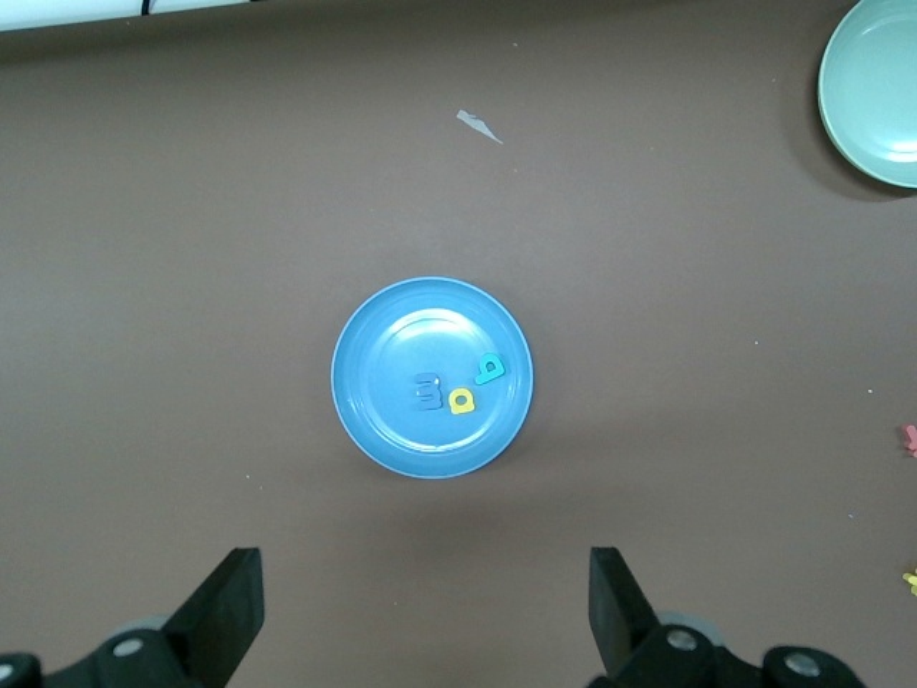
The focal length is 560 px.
Query: Along the gripper's pointing direction, how far is the fingertip plane from the blue plate at pixel (431, 366)?
(A) 39.5 cm
(B) 8.5 cm
(C) 18.4 cm
Result: A
Query: For the blue plate at pixel (431, 366), give the up-or-down offset from the gripper's boresight in the wrist image.
Result: up 1.2 cm
